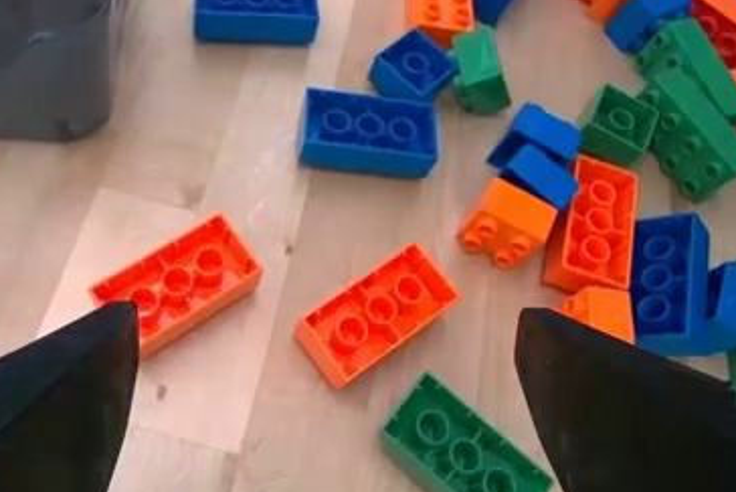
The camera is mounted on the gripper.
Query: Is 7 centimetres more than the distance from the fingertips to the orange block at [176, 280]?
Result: no
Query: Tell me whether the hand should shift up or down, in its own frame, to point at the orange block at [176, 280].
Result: You'd move down.
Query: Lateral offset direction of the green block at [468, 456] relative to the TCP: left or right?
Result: From what I can see, right.
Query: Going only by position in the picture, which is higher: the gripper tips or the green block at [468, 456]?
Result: In the picture, the gripper tips appear higher than the green block at [468, 456].
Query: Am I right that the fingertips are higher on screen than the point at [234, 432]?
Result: Yes.
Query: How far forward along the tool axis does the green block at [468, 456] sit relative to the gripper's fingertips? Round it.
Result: Approximately 12 centimetres.
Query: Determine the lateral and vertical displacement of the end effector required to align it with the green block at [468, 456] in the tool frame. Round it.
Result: Move the gripper 7 centimetres right and 12 centimetres down.
